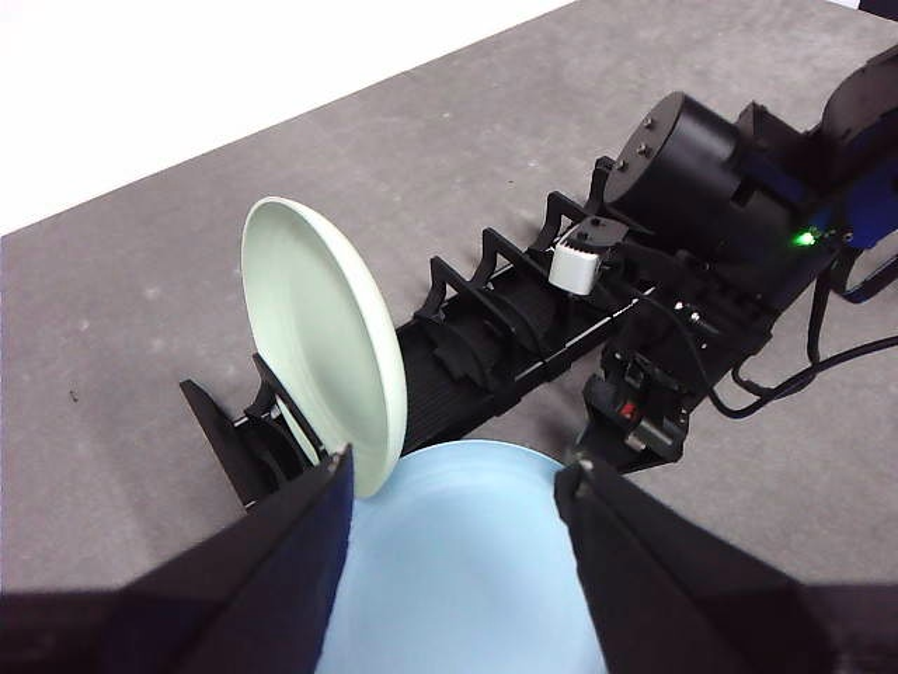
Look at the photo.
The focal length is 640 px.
Operator: After a 10 cm push forward along its pointing axis, is the end effector still shy of the blue plate near <463, 563>?
a. Yes
b. No
Robot: a.
Operator: From the camera, how far is the green plate near <324, 353>?
a. 210.1 cm
b. 97.7 cm
c. 45.4 cm
Robot: c.
Operator: How far is the blue plate near <463, 563> from the tool's pointing line, up or down, in the wrist camera image?
a. 21.7 cm down
b. 21.7 cm up
Robot: a.
